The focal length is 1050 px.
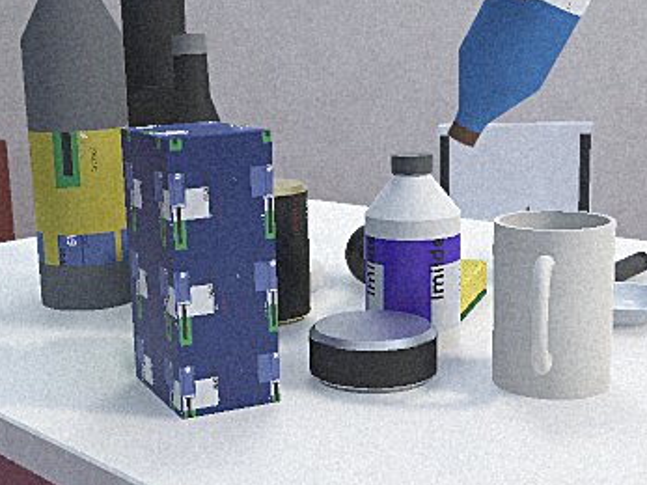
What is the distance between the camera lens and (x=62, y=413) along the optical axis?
650 millimetres

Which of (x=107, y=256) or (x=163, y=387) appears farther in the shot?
(x=107, y=256)

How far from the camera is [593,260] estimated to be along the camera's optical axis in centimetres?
65.0

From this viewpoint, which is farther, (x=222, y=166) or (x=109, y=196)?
(x=109, y=196)

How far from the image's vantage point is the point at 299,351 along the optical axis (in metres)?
0.771

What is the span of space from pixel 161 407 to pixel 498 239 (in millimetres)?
237

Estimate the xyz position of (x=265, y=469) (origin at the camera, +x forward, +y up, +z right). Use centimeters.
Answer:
(56.2, -12.2, -3.1)

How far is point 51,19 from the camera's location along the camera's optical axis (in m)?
0.859

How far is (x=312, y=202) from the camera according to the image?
144.8 centimetres

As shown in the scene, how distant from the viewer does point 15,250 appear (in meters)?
1.168

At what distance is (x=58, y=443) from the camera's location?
60.3 cm

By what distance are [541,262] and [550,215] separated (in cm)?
9.0

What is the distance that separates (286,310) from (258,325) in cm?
18.6

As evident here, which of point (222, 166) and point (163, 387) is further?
point (163, 387)

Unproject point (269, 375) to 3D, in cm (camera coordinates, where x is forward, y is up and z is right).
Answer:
(65.9, -8.4, -3.4)

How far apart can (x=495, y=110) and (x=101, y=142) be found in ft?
1.295

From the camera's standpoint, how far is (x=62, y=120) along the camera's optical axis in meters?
0.866
